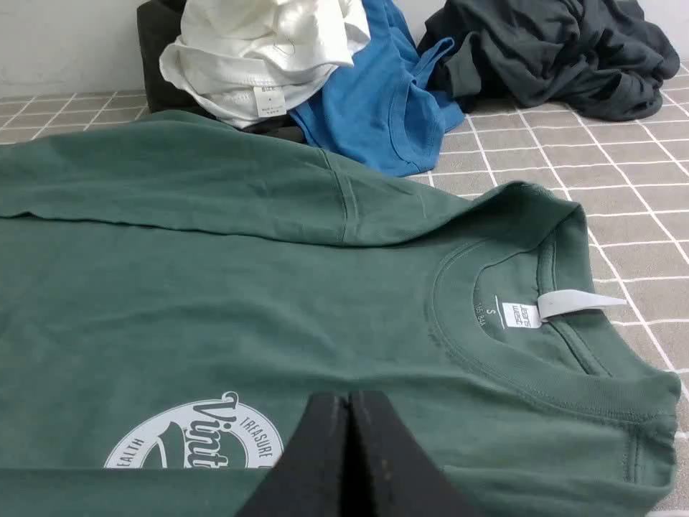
**Question:** Looking at this photo, what's the depth of the spot at pixel [172, 62]?
a. 27 cm
b. 6 cm
c. 59 cm
d. 13 cm
**Answer:** c. 59 cm

**Question:** Which is closer to the camera if you compare the spot at pixel [587, 244] and the spot at pixel [626, 129]?
a. the spot at pixel [626, 129]
b. the spot at pixel [587, 244]
**Answer:** b. the spot at pixel [587, 244]

**Question:** How far is the spot at pixel [569, 142] beyond the spot at pixel [274, 381] as seen from the camera?
a. 25 cm
b. 13 cm
**Answer:** a. 25 cm

**Question:** farther from camera: the spot at pixel [283, 463] or the spot at pixel [311, 385]?
a. the spot at pixel [283, 463]
b. the spot at pixel [311, 385]
**Answer:** b. the spot at pixel [311, 385]

**Question:** Could you tell me how far apart the spot at pixel [311, 385] and the spot at pixel [569, 142] really are?
a. 22 cm
b. 38 cm
**Answer:** b. 38 cm

